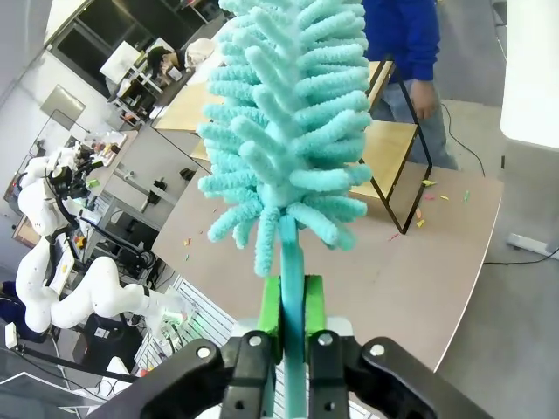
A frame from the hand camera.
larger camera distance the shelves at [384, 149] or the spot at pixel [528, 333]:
the spot at pixel [528, 333]
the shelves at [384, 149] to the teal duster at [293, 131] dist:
59.4 centimeters
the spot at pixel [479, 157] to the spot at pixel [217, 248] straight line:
145.6 centimeters
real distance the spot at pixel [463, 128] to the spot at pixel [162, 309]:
185.2 centimeters
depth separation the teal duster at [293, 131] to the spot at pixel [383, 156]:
53.4 centimeters
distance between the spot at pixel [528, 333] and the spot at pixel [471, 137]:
113.0 centimeters
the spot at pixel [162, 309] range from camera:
113.5 centimeters
